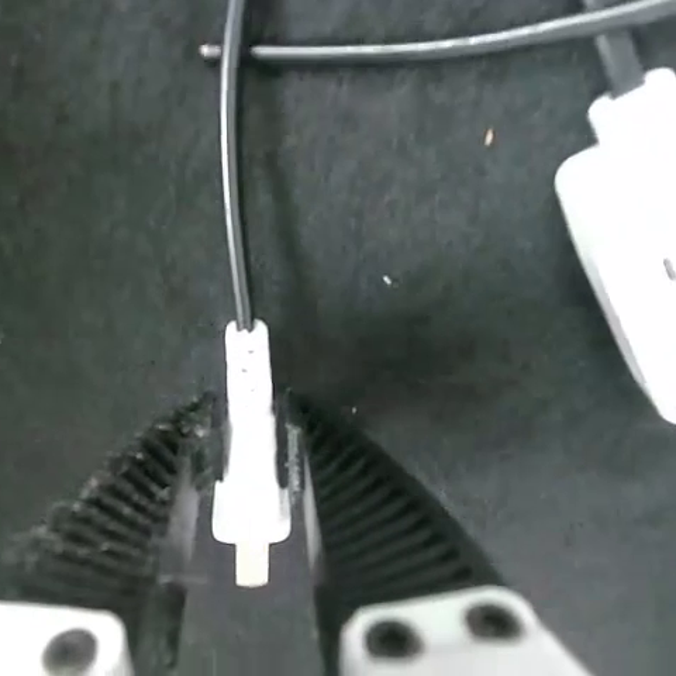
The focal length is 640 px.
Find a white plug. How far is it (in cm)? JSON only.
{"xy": [249, 472], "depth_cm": 12.8}
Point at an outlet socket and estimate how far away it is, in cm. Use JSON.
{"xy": [654, 282], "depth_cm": 11.5}
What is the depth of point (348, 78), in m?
0.11
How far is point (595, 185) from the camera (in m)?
0.11
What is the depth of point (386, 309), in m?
0.13
